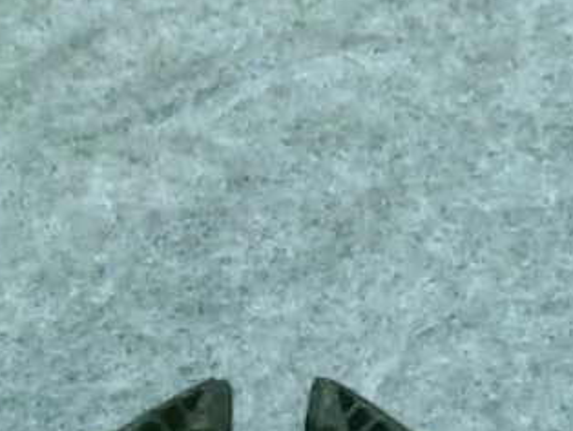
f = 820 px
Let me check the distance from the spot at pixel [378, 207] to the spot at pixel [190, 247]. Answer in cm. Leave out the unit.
3.8

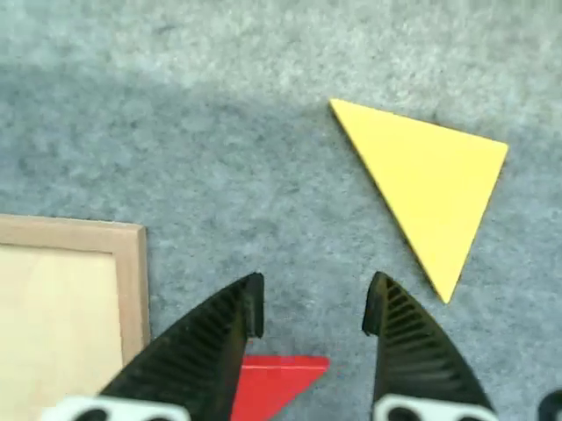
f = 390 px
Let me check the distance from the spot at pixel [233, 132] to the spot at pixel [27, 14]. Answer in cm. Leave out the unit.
8.6

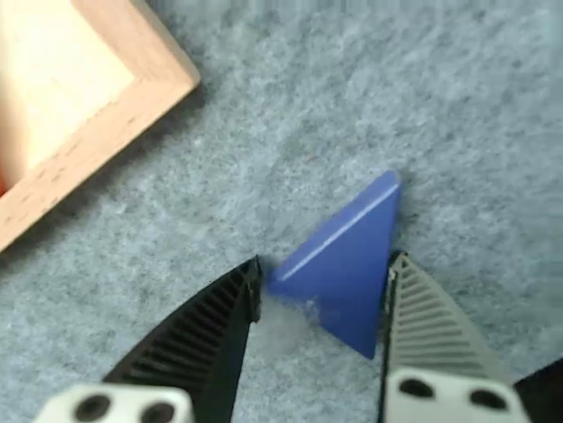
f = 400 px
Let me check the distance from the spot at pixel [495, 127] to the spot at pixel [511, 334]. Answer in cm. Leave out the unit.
7.4

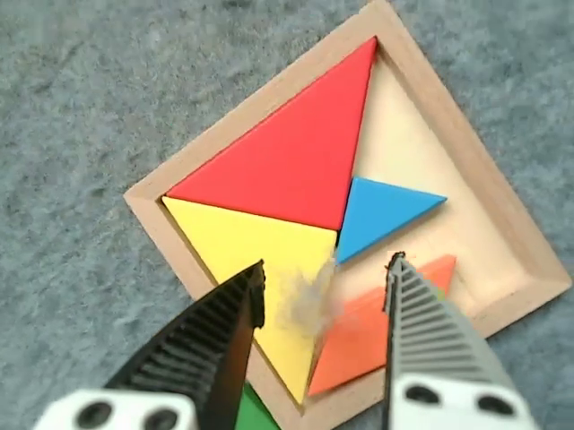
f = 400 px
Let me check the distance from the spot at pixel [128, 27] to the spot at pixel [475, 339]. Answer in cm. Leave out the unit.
16.2

